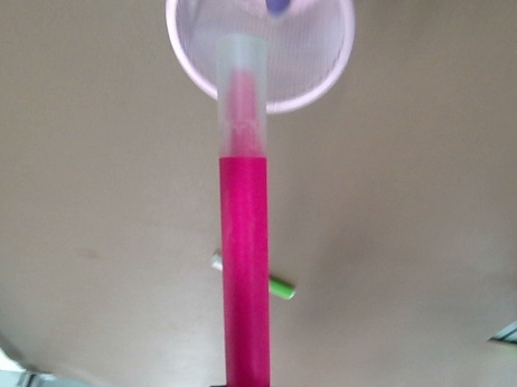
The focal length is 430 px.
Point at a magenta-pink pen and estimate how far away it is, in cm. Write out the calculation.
Position in the image: (241, 53)
Opposite edges: (221, 240), (267, 239)
Apparent size = sqrt((267 - 221)^2 + (240 - 239)^2) = 46 px
Actual size: about 1.5 cm
Distance = focal length * actual size / apparent size = 430 * 1.5 / 46 = 14.0 cm
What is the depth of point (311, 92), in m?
0.226
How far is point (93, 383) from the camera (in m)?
1.114
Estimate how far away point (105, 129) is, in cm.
38.6
